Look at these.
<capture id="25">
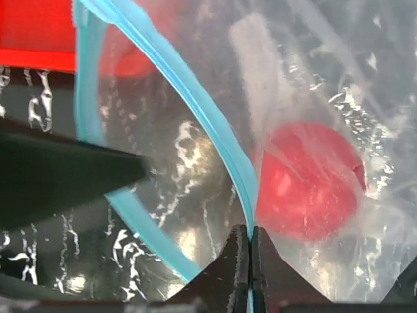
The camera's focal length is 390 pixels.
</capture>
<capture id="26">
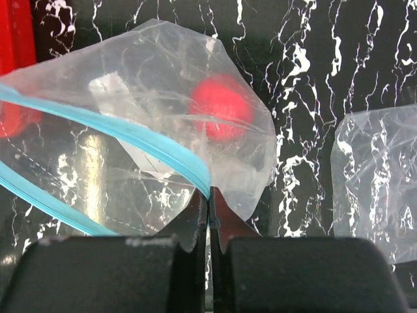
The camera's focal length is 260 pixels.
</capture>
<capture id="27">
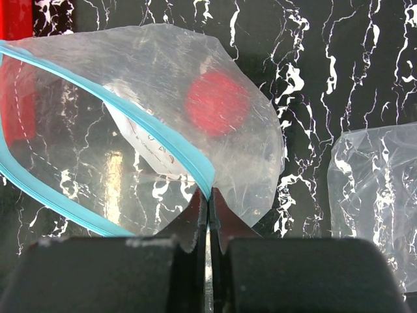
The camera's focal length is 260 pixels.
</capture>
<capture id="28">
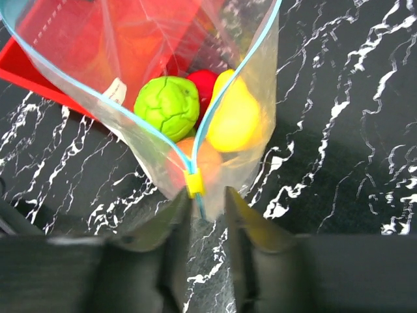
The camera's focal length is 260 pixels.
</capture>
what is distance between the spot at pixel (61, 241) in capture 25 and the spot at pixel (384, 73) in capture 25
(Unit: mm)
352

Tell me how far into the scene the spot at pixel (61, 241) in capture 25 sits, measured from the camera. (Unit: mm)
416

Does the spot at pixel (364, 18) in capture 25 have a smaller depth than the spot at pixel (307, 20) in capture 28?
Yes.

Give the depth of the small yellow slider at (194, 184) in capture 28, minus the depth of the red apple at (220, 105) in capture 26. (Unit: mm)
-203

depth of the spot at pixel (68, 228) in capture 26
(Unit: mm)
343

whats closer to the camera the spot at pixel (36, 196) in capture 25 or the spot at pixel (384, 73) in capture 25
spot at pixel (36, 196) in capture 25

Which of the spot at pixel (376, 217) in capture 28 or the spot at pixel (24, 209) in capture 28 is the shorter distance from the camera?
spot at pixel (376, 217) in capture 28

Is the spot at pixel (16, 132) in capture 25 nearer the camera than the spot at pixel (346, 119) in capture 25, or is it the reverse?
spot at pixel (16, 132) in capture 25

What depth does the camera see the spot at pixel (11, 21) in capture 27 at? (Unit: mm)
291

